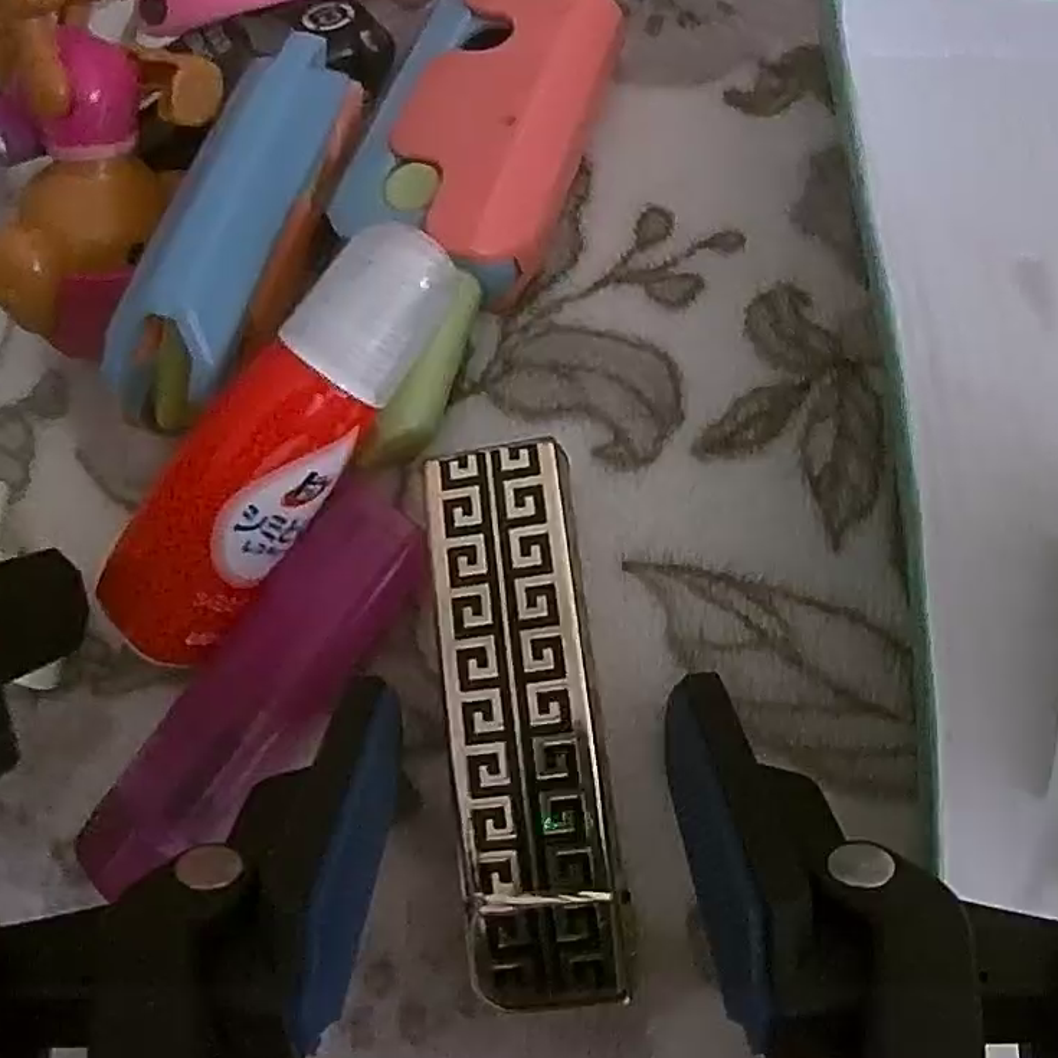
Q1. Would the patterned case seen at (508, 612) make it through a 0.009 m-wide passage?
(A) Yes
(B) No
A1. B

